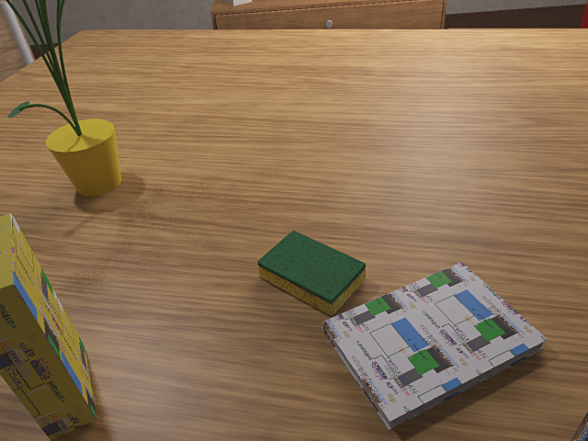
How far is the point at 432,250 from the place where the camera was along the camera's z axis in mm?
588

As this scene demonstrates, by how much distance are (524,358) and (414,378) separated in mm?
112

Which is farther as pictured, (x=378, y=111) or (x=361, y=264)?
(x=378, y=111)

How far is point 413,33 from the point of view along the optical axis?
1165 millimetres

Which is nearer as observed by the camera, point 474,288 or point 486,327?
point 486,327

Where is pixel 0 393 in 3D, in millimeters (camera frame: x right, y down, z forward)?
(-283, 167, 474)

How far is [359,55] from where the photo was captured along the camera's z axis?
1081mm

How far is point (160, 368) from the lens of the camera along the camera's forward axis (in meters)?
0.484

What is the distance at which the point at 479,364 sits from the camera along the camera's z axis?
0.447m

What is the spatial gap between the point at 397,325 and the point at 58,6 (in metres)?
0.552

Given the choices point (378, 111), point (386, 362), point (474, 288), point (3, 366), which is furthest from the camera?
point (378, 111)

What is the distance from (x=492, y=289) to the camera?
534 mm

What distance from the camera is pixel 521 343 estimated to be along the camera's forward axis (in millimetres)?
461

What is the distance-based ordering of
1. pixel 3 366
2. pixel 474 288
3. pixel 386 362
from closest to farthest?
pixel 3 366 < pixel 386 362 < pixel 474 288

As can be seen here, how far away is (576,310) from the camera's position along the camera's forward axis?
1.657 ft

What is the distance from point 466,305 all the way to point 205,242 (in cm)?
32.1

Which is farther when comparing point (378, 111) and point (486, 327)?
point (378, 111)

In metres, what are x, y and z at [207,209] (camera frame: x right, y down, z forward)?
(-0.120, -0.016, 0.682)

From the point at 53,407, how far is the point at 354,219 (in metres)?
0.396

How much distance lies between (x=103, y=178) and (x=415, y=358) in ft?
1.644

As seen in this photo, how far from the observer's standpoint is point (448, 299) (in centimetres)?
50.8

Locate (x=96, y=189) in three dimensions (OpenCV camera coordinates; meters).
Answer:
(-0.289, -0.045, 0.717)

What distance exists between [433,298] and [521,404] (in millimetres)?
126
